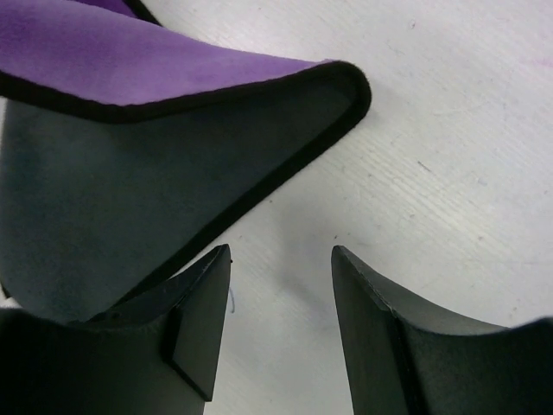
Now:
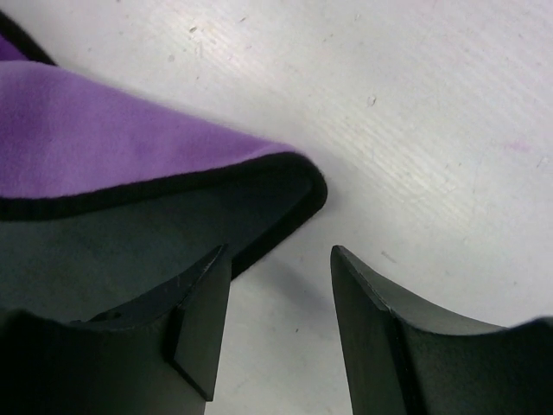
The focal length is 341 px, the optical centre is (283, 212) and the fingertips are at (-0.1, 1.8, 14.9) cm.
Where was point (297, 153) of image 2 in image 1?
[344, 61]
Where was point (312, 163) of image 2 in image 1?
[358, 69]
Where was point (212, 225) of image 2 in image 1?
[265, 135]
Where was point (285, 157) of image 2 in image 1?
[333, 66]
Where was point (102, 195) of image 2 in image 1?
[168, 104]
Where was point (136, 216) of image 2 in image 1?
[197, 127]
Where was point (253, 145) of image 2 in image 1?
[303, 64]
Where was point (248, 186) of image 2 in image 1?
[299, 99]
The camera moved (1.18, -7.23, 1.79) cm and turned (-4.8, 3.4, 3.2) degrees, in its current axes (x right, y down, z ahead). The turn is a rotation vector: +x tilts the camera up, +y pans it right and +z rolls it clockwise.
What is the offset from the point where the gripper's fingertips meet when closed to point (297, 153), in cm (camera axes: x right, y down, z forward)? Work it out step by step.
Same point in image 1: (344, 61)
Lens distortion: small
Corrected for the turn = (344, 61) rotated by (4.8, -3.4, -3.2) degrees = (316, 24)
Disparity in y = 24 - 153 = -129 px
Pixels from centre = 24 - 212 = -188 px
Depth = (focal length × move down - pixels from centre × move ahead) / disparity = (341 × (-7.23) - (-188) × 1.79) / (-129) = (-2465.43 - (-336.52)) / (-129) = -2128.91 / (-129) = 16.5 cm
Right of the camera = (x - centre x) × depth / focal length = (297 - 283) × 16.5 / 341 = 0.7 cm
Down from the camera = (y - centre y) × depth / focal length = (153 - 212) × 16.5 / 341 = -2.9 cm
From the fingertips = (right, down, depth) - fingertips = (0.7, -2.9, 16.5) - (-0.1, 1.8, 14.9) = (0.8, -4.7, 1.6) cm
Between the fingers? no
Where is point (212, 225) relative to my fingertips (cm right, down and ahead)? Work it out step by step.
Same point in image 1: (265, 135)
Lens distortion: small
Corrected for the turn = (265, 135) rotated by (4.8, -3.4, -3.2) degrees = (239, 106)
Disparity in y = 106 - 225 = -119 px
Pixels from centre = 106 - 212 = -106 px
Depth = (focal length × move down - pixels from centre × move ahead) / disparity = (341 × (-7.23) - (-106) × 1.79) / (-119) = (-2465.43 - (-189.74)) / (-119) = -2275.69 / (-119) = 19.1 cm
Right of the camera = (x - centre x) × depth / focal length = (212 - 283) × 19.1 / 341 = -4.0 cm
Down from the camera = (y - centre y) × depth / focal length = (225 - 212) × 19.1 / 341 = 0.7 cm
From the fingertips = (right, down, depth) - fingertips = (-4.0, 0.7, 19.1) - (-0.1, 1.8, 14.9) = (-3.9, -1.1, 4.2) cm
Between the fingers? no
